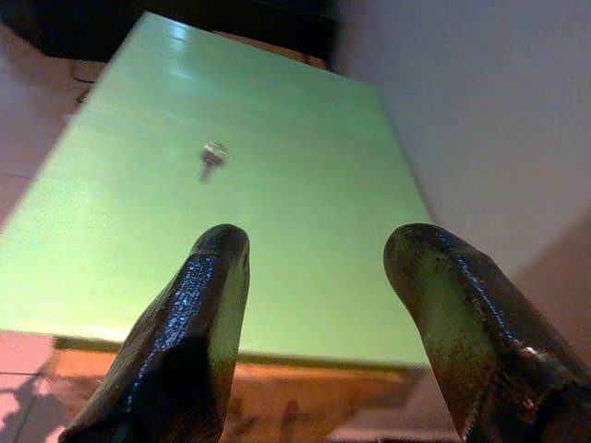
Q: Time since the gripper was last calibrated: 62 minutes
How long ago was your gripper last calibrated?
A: 62 minutes ago
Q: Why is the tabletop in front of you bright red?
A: It isn't red; it's green.
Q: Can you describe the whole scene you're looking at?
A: I see a smooth green tabletop with a small key lying on it. Two dark, shiny gripper fingers reach in from the bottom of the view. A pale wall runs along the right side, and the floor shows at the left.
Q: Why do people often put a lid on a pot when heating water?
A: A lid keeps the heat in, so the water boils faster.
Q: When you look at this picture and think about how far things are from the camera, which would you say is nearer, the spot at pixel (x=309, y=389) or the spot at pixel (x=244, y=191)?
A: The nearer one is the spot at pixel (x=309, y=389).
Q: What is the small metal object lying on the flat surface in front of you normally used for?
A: It is normally used for opening and closing a lock.
